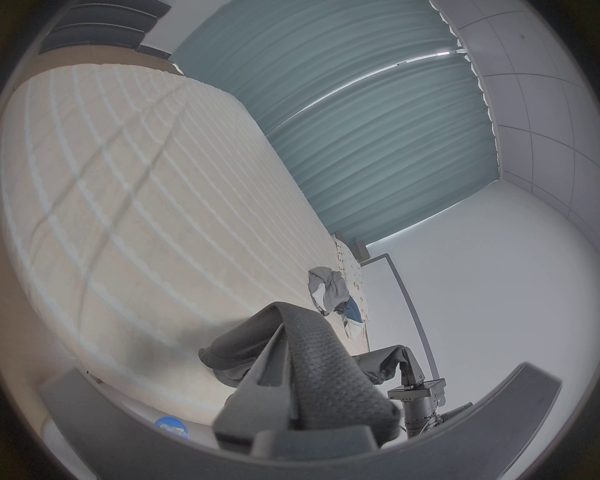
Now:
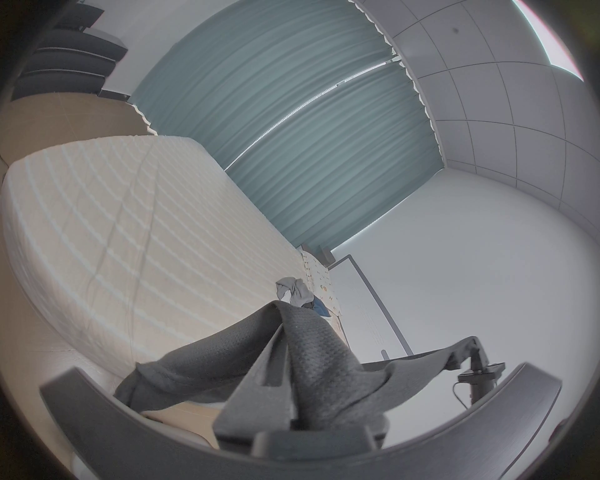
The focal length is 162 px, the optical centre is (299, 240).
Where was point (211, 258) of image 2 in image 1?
[233, 223]
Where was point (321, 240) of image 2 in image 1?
[358, 231]
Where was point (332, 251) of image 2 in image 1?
[367, 246]
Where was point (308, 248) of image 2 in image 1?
[342, 238]
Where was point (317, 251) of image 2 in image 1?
[352, 243]
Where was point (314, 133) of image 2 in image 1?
[371, 110]
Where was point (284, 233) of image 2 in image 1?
[319, 217]
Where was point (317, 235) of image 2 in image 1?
[355, 225]
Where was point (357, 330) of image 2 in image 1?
[383, 340]
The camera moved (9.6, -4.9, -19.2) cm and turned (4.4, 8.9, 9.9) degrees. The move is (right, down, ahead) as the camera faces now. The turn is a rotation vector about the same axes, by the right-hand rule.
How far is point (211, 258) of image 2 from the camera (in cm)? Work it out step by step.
In image 1: (233, 223)
Lens distortion: too large to triangulate
Depth ≈ 60.6 cm
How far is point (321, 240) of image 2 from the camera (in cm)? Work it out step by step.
In image 1: (358, 231)
Lens distortion: small
Without the rotation = (358, 231) rotated by (-4.4, -8.9, -9.9) degrees = (330, 236)
Disparity in x = 330 − 321 = 9 px, too small to triangulate
Depth ≈ 222.2 cm
